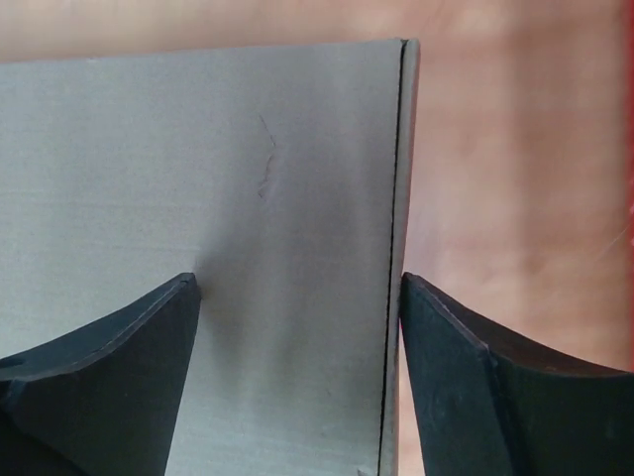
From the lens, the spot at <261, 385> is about 14.4 centimetres away.
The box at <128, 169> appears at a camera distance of 15.4 centimetres.
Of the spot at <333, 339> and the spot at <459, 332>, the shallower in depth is the spot at <459, 332>.
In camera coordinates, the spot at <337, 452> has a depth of 14.0 centimetres.
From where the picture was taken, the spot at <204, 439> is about 14.9 centimetres away.
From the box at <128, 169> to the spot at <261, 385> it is 9.2 centimetres.
